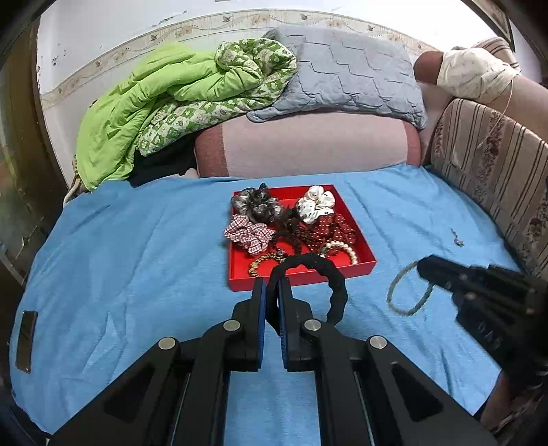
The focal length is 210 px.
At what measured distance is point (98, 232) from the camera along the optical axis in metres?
0.402

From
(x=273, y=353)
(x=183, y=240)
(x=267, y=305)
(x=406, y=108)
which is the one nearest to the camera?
(x=267, y=305)

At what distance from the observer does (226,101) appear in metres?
0.508

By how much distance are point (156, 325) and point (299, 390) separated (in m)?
0.222

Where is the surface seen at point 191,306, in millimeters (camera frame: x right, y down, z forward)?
(-124, 117, 290)

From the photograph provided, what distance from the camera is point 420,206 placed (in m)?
0.454

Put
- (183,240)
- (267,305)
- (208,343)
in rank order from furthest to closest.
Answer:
(183,240) > (267,305) > (208,343)

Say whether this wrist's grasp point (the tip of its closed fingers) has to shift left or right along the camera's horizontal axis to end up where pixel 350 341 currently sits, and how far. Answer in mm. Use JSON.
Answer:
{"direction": "right", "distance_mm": 30}

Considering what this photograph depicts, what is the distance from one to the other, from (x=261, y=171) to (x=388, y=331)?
519mm

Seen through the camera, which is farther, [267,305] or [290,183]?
[290,183]

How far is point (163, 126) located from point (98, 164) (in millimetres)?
262

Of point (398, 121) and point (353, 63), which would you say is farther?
point (398, 121)

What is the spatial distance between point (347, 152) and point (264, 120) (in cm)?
27.2

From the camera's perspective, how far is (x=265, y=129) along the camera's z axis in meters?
0.553

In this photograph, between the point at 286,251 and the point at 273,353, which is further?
the point at 286,251

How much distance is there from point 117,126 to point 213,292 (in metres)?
0.594

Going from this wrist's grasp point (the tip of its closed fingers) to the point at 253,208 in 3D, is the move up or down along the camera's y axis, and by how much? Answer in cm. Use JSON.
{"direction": "up", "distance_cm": 7.3}

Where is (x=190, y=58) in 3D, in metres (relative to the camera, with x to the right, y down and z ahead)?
(-0.256, -0.534, 0.462)

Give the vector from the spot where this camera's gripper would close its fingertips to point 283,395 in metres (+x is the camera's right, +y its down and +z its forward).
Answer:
(0.013, 0.162, 0.062)

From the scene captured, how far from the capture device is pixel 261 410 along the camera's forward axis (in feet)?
0.585

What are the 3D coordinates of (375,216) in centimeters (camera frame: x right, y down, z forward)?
(23.3, -2.9, 43.6)

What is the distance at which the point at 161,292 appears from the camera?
0.303 m

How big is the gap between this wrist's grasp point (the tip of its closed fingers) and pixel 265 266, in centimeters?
21.9

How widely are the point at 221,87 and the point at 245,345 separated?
23.51 inches

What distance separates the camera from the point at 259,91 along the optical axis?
1.626 ft

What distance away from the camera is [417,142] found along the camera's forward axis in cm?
60.7

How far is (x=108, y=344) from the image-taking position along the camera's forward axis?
21.7 centimetres
